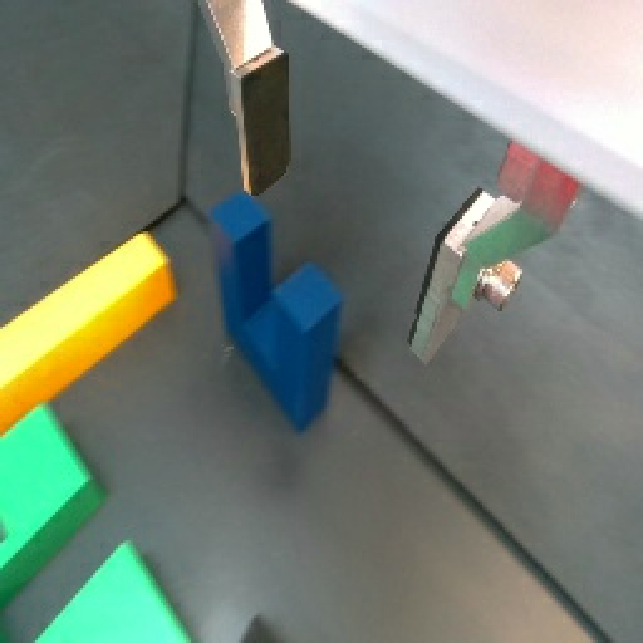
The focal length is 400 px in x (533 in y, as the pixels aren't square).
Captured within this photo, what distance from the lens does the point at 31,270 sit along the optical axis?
0.333m

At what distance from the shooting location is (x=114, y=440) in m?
0.292

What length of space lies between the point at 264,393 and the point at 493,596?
19.5cm

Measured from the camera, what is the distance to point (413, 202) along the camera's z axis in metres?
0.306

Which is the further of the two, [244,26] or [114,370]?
[114,370]

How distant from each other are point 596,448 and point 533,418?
38 millimetres

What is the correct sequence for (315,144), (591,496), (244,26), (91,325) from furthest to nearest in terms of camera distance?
(315,144) > (91,325) > (591,496) > (244,26)

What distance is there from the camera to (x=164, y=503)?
27.3 cm

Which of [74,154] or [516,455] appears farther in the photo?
[74,154]

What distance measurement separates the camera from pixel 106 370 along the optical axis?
31.8 cm

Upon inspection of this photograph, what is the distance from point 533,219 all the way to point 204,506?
9.88 inches

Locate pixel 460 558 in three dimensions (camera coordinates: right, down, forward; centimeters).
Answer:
(10.2, 12.2, 27.0)

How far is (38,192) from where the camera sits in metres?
0.334

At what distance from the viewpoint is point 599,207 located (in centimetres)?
25.4

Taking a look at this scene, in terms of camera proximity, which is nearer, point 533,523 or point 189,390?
point 533,523

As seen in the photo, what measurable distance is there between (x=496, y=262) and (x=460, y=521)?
22.3 centimetres

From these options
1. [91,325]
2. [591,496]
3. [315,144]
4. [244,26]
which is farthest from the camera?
[315,144]

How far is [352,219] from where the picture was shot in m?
0.327

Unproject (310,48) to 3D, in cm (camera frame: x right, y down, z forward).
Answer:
(-0.3, -18.2, 34.5)

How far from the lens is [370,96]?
32.2 cm

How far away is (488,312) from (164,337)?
260 millimetres

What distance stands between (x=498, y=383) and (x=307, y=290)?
14.7 centimetres

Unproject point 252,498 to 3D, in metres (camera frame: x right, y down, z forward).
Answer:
(-0.044, 0.093, 0.280)
